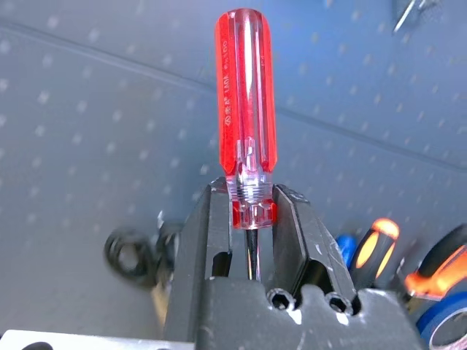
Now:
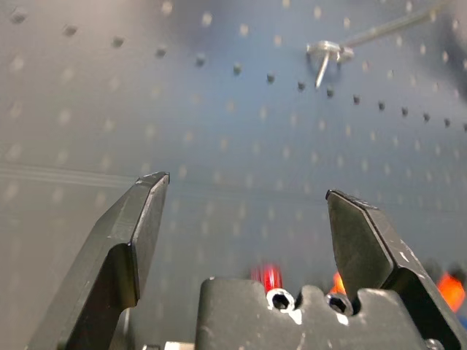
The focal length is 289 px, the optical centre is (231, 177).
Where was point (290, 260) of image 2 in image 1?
[336, 197]
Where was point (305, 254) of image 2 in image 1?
[350, 193]
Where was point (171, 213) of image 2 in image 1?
hidden
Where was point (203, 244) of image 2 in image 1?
hidden
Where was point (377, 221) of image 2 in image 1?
on the gripper
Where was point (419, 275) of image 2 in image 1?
on the gripper
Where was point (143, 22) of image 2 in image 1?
out of view
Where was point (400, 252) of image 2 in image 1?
on the gripper
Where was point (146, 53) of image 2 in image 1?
out of view
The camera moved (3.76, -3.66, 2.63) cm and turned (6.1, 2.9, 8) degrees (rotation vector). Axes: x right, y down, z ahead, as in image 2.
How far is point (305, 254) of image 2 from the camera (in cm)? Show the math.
In image 1: (350, 193)
Lens distortion: small
Without the rotation = (350, 193) rotated by (-6.1, -2.9, -8) degrees = (337, 208)
Disparity in y = 208 − 254 = -46 px
Pixels from centre = 208 − 177 = 31 px
Depth = (focal length × move down − pixels from centre × move ahead) / disparity = (289 × (-3.66) − 31 × 2.63) / (-46) = (-1057.74 − 81.53) / (-46) = -1139.27 / (-46) = 24.8 cm
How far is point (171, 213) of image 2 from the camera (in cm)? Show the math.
In image 1: hidden, so can't triangulate
Depth by eye ≈ 21.4 cm
